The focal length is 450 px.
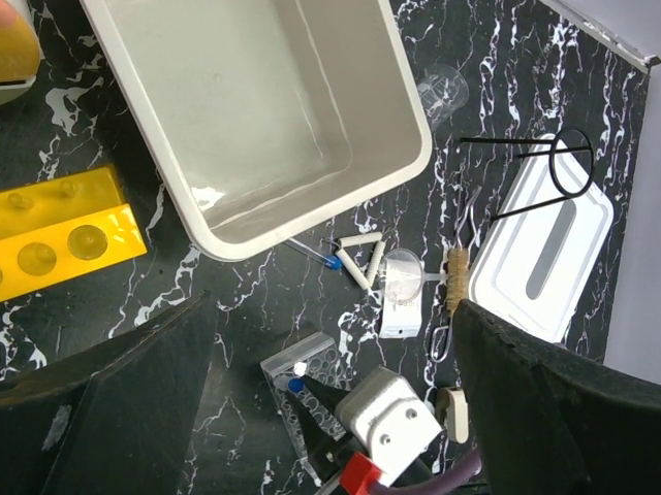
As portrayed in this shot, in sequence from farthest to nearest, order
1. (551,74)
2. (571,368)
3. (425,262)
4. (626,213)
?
(626,213) > (551,74) > (425,262) > (571,368)

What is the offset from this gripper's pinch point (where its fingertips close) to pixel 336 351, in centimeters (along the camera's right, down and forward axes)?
(0.6, 9.1, 32.5)

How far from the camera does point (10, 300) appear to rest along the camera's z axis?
36.7cm

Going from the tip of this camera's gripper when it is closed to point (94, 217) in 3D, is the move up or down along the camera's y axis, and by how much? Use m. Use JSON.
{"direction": "up", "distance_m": 0.040}

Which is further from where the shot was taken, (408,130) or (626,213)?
(626,213)

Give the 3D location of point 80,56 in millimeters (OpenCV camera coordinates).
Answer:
(-213, -163, 382)

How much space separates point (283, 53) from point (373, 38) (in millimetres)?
123

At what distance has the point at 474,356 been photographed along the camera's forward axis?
12.4cm

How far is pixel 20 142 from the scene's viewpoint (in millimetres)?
366

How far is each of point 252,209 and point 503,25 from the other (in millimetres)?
452

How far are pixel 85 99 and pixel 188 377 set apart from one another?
1.157 feet

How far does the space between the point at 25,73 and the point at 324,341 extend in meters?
0.34

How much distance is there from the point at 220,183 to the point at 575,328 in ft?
2.01

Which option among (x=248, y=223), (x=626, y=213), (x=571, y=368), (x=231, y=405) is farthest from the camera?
(x=626, y=213)

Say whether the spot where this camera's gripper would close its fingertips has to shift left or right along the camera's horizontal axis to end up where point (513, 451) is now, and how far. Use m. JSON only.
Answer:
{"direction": "right", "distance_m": 0.040}

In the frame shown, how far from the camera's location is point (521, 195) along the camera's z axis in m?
0.62

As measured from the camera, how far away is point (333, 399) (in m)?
0.35

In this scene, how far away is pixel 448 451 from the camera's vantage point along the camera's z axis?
59.9cm

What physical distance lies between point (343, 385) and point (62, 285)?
306 mm

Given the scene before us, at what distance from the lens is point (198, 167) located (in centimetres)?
42.7

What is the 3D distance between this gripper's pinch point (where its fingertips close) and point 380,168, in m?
0.26

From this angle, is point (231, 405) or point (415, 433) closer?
point (415, 433)

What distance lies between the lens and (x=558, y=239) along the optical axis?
2.164 feet

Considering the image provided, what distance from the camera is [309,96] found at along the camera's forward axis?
463 mm

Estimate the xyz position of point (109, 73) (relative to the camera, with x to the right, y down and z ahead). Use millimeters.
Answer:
(-193, -153, 393)

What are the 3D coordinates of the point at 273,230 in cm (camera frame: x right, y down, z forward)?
(-4.0, -1.2, 31.5)
